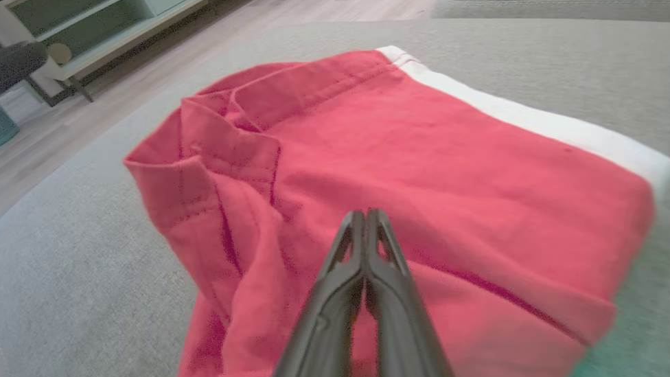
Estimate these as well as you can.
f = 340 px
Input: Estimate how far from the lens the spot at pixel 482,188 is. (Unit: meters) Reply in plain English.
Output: In this image, the depth of the spot at pixel 482,188 is roughly 0.115 m.
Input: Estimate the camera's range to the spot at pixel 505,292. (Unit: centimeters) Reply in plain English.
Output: The camera is separated from the spot at pixel 505,292 by 9.2 cm.
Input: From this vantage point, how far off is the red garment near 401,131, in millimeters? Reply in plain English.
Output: The estimated depth of the red garment near 401,131 from the camera is 139 mm.
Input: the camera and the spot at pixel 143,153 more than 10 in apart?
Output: Nope
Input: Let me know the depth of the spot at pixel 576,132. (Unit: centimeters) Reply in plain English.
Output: In camera coordinates, the spot at pixel 576,132 has a depth of 12.2 cm.
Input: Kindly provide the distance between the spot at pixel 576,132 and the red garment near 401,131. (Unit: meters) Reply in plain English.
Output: A string stretched from the spot at pixel 576,132 to the red garment near 401,131 would measure 0.067 m.
